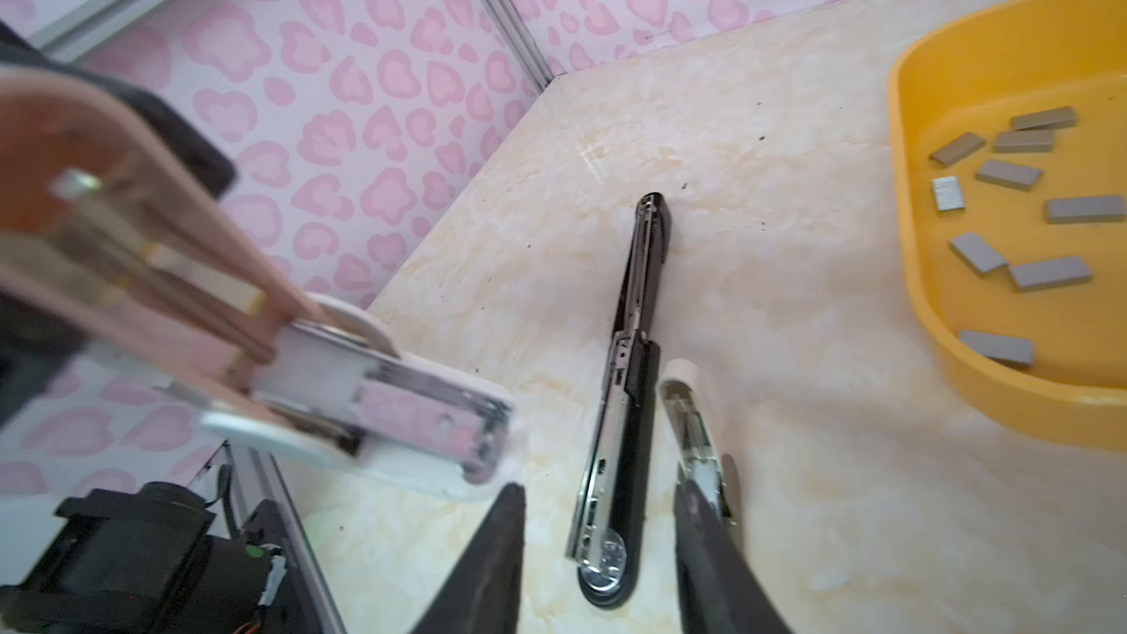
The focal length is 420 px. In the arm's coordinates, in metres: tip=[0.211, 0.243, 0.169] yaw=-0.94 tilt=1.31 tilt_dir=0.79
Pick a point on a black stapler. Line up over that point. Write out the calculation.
Black stapler: at (623, 410)
Spot straight below the gripper: (771, 616)
Error right in the image: about -0.056 m
Error up in the image: about 0.101 m
Image right, in the arm's axes = (cos(yaw), sin(yaw)) = (cos(-0.94), sin(-0.94)) = (0.590, -0.808)
Image up, in the arm's axes = (-sin(yaw), cos(yaw)) = (0.808, 0.590)
Move = error right * image right + error up * image up = -0.056 * (0.590, -0.808) + 0.101 * (0.808, 0.590) = (0.049, 0.105) m
New position = tip + move = (0.211, 0.243) + (0.049, 0.105) = (0.260, 0.348) m
Distance to move = sqrt(0.049^2 + 0.105^2) = 0.116 m
Lined up already (within 0.02 m)? 0.116 >= 0.02, so no
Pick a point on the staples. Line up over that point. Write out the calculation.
Staples: at (1050, 273)
Spot straight below the gripper: (771, 616)
Error right in the image: about 0.176 m
Error up in the image: about 0.113 m
Image right, in the arm's axes = (cos(yaw), sin(yaw)) = (cos(-0.94), sin(-0.94)) = (0.590, -0.808)
Image up, in the arm's axes = (-sin(yaw), cos(yaw)) = (0.808, 0.590)
Move = error right * image right + error up * image up = 0.176 * (0.590, -0.808) + 0.113 * (0.808, 0.590) = (0.195, -0.076) m
New position = tip + move = (0.211, 0.243) + (0.195, -0.076) = (0.406, 0.167) m
Distance to move = sqrt(0.195^2 + (-0.076)^2) = 0.209 m
Lined up already (within 0.02 m)? 0.209 >= 0.02, so no
